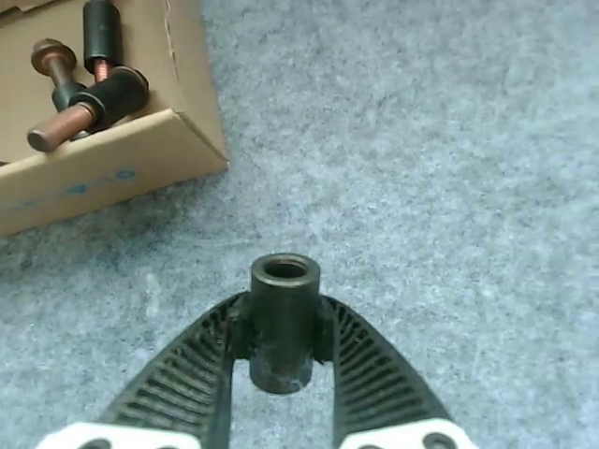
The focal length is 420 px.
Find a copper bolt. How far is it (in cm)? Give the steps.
Pixel: (78, 117)
Edge pixels: (54, 115), (69, 140)
Size in the image = sqrt((69 - 54)**2 + (140 - 115)**2) = 29 px
Actual size ~ 1.1 cm
Depth = focal length * actual size / size in the image = 420 * 1.1 / 29 = 15.9 cm
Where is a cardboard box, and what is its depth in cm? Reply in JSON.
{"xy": [161, 147], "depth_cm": 16.6}
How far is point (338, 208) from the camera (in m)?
0.18
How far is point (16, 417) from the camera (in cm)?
19.1
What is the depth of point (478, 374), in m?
0.16
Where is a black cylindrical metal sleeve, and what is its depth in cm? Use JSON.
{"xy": [103, 33], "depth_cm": 21.1}
